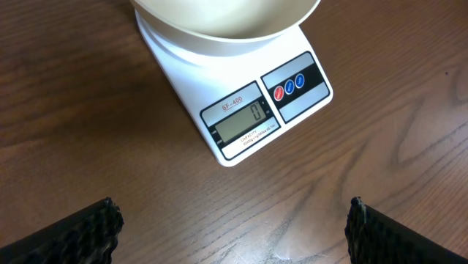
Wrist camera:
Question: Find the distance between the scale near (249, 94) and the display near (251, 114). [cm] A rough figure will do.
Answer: Approx. 2 cm.

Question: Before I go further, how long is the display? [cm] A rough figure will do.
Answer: Approx. 5 cm.

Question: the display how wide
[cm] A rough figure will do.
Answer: Approx. 2 cm.

